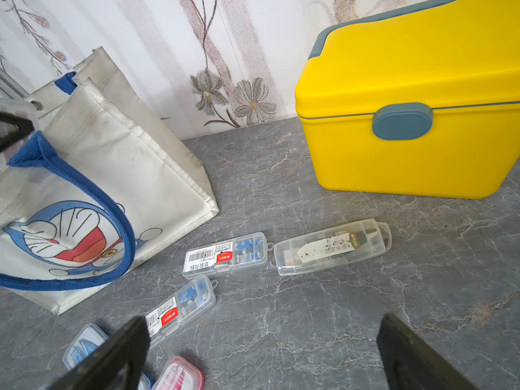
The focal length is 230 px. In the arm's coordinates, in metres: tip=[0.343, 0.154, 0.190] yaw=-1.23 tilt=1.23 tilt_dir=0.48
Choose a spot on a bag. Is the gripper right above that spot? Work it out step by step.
Bag: at (138, 159)
Going straight down, the gripper lands at: (328, 385)
Gap right in the image ≈ -0.175 m
Gap up in the image ≈ 0.204 m
Image right, in the arm's axes = (cos(yaw), sin(yaw)) = (cos(-1.23), sin(-1.23)) = (0.334, -0.942)
Image up, in the arm's axes = (-sin(yaw), cos(yaw)) = (0.942, 0.334)
Move = gap right × image right + gap up × image up = -0.175 × (0.334, -0.942) + 0.204 × (0.942, 0.334) = (0.134, 0.233) m
Target = tip + move = (0.343, 0.154) + (0.134, 0.233) = (0.477, 0.387) m
Distance to move = √(0.134² + 0.233²) = 0.269 m
Lined up (within 0.02 m)? 0.269 ≥ 0.02, so no
